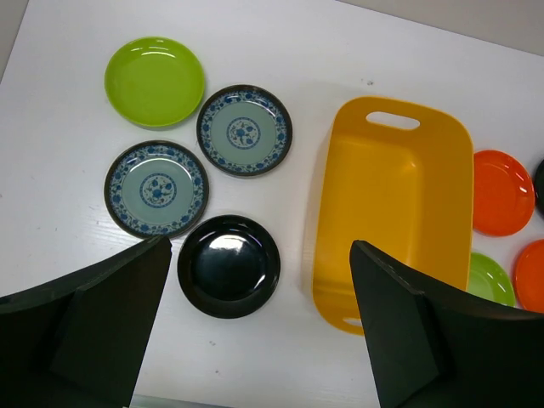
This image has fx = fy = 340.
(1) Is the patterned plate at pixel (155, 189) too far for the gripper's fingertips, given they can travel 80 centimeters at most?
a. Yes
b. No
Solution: b
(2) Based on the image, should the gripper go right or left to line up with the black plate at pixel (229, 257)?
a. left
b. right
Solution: a
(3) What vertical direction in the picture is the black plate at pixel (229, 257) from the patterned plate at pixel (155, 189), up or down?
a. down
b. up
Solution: a
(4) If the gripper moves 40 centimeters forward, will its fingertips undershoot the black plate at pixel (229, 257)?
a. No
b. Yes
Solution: a
